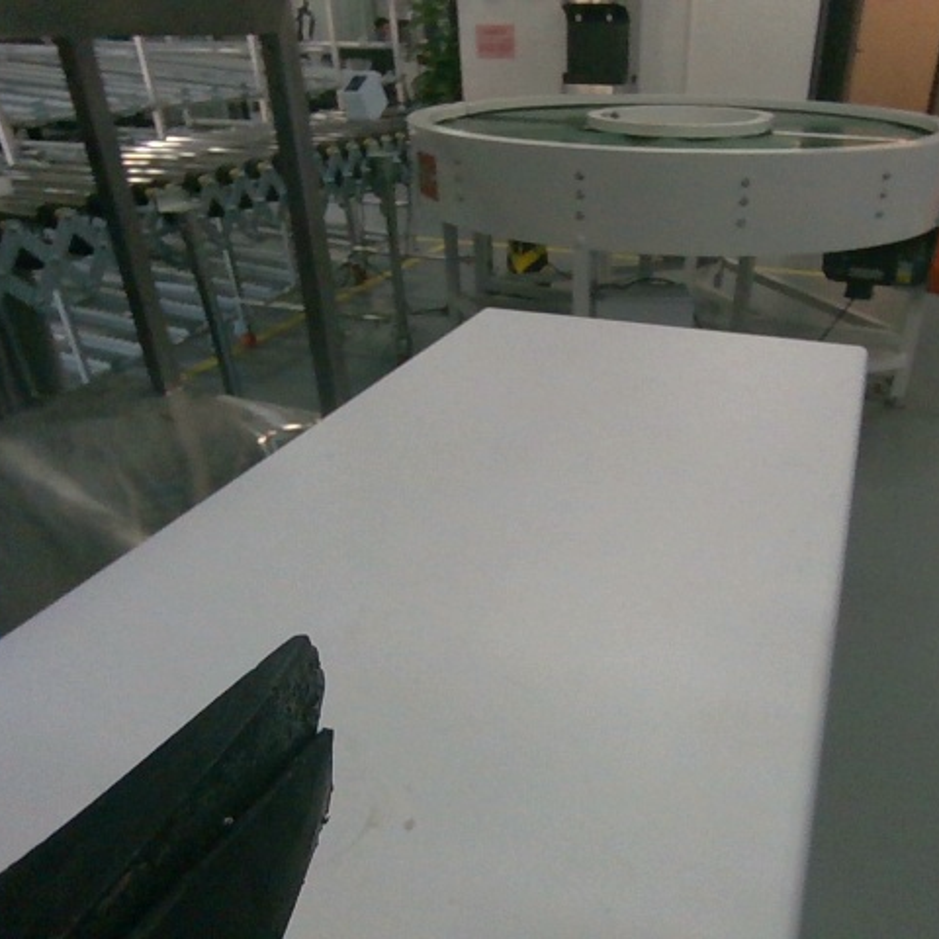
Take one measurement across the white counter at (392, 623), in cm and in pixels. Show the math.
Real size ~ 49.5 cm
Edges: (67, 596), (831, 661)
Apparent size = sqrt((831 - 67)**2 + (661 - 596)**2) = 767 px
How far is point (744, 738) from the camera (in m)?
0.415
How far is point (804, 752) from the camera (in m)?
0.406
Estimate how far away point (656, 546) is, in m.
0.583
